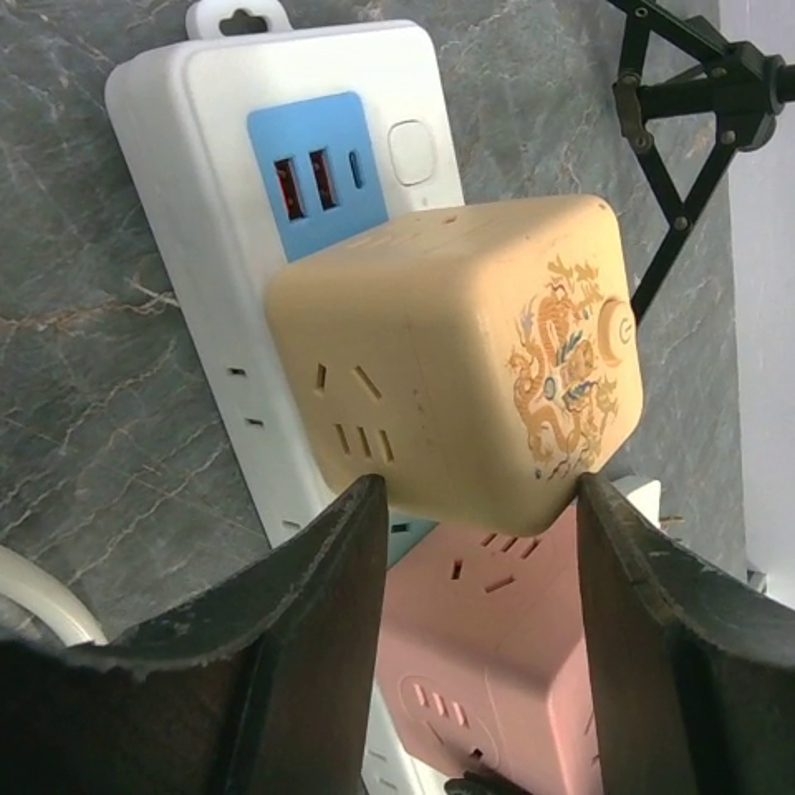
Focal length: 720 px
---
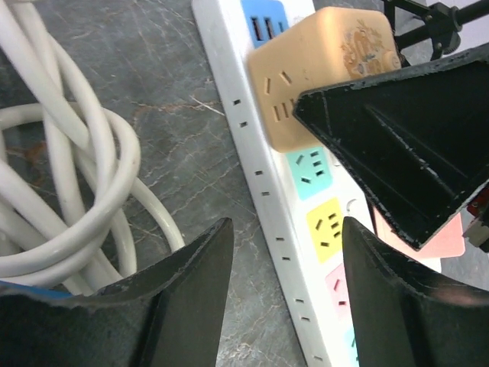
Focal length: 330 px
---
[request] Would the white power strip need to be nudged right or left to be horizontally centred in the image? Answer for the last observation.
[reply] Left
